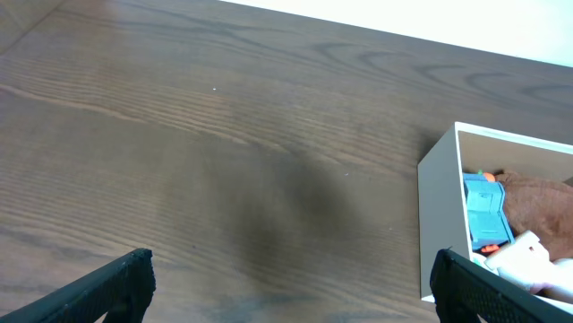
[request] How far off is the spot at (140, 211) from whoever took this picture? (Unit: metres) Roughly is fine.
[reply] Roughly 0.36 metres from the viewpoint.
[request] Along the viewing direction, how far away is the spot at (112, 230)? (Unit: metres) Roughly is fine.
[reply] About 0.35 metres from the camera.
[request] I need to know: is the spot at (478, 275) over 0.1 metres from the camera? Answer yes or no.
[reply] no
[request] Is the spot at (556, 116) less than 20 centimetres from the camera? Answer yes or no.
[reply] no
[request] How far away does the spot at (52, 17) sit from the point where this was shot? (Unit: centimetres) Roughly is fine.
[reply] Its depth is about 55 centimetres.
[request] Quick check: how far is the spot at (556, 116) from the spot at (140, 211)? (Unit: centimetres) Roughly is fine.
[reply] roughly 69 centimetres
